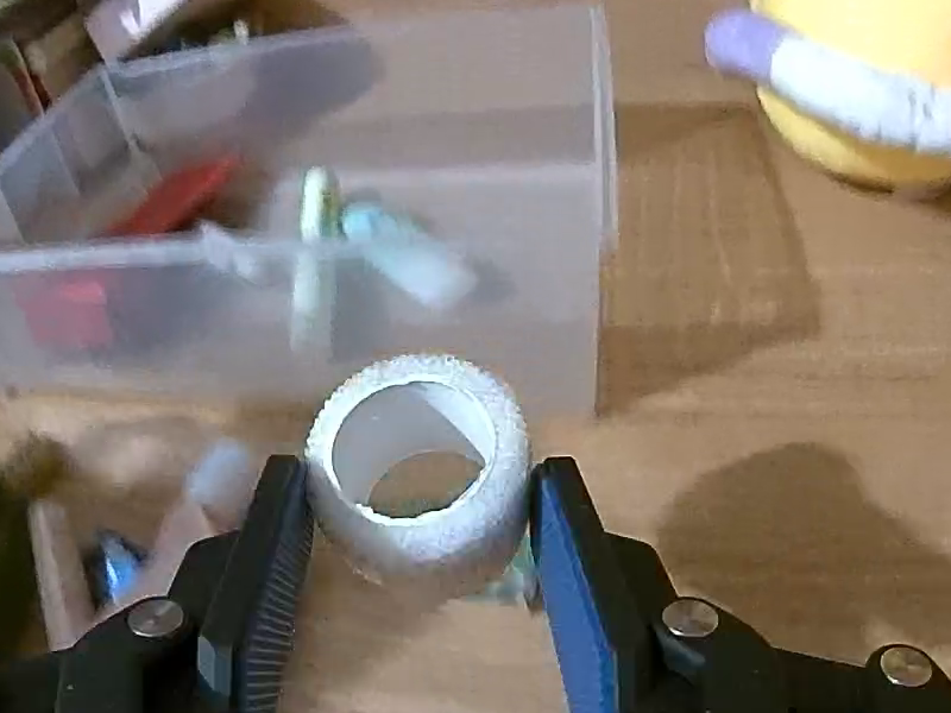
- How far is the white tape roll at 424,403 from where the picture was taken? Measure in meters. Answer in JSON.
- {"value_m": 0.131}
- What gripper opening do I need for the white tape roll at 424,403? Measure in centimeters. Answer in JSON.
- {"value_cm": 3.6}
